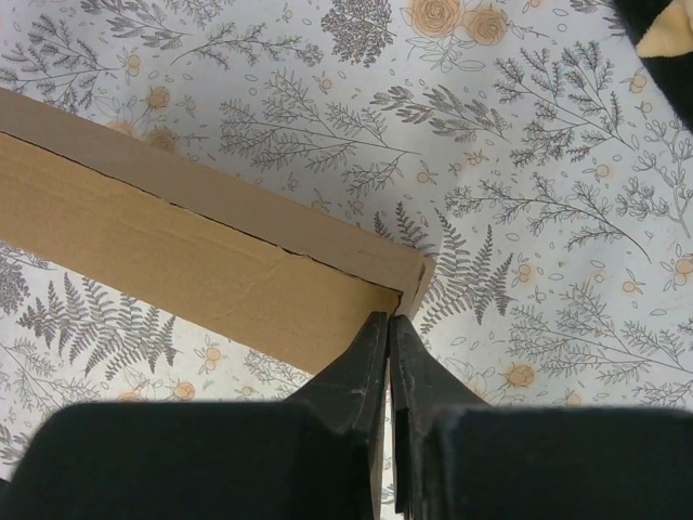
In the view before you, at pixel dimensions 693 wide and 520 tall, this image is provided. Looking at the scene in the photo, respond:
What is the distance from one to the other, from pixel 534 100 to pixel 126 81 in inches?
13.30

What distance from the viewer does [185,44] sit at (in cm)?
40.2

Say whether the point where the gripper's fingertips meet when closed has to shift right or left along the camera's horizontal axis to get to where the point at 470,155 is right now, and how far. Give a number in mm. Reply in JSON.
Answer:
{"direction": "right", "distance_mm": 83}

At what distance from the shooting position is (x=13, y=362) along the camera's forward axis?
459mm

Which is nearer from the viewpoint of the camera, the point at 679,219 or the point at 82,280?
the point at 679,219

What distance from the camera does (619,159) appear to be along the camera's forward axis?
0.330m

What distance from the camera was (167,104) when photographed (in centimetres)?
40.9

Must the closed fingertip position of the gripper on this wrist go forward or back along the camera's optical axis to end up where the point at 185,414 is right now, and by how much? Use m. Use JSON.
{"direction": "back", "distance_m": 0.114}

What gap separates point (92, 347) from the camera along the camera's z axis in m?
0.439

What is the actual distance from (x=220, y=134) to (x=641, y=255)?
1.138ft

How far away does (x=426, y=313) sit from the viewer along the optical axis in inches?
14.59

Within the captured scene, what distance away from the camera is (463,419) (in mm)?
32

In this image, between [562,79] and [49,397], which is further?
[49,397]

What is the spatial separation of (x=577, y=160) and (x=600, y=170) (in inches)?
0.72

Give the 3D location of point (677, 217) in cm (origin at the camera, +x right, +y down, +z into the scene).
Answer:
(24.5, -3.2, 32.3)

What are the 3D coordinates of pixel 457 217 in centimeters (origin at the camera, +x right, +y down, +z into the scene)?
(8.7, -3.3, 36.0)

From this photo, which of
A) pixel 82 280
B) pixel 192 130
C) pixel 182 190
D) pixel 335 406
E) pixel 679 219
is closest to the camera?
pixel 335 406

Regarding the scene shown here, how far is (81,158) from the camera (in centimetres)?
21.4

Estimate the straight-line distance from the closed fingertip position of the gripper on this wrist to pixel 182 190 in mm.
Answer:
114

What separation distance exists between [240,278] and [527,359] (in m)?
0.250

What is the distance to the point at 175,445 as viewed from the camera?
33 millimetres

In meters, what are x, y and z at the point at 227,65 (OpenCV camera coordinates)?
(-0.096, -0.159, 0.395)

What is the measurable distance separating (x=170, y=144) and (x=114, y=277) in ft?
0.731

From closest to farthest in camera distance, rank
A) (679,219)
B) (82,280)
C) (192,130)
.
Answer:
1. (679,219)
2. (192,130)
3. (82,280)

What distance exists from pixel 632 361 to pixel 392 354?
30.8cm

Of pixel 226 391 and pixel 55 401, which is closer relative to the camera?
pixel 226 391

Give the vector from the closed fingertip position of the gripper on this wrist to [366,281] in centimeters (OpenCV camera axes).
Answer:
(-0.5, -1.2, 3.5)
